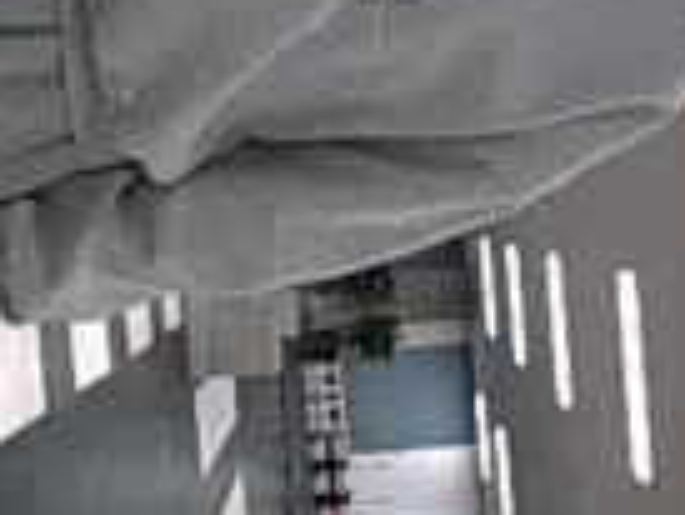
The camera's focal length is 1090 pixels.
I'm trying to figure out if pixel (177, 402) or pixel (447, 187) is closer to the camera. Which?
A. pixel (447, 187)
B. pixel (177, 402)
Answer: A
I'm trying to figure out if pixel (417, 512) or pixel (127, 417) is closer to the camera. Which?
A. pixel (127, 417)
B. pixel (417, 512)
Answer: A
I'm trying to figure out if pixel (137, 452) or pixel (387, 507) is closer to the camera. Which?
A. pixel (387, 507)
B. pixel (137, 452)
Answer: B
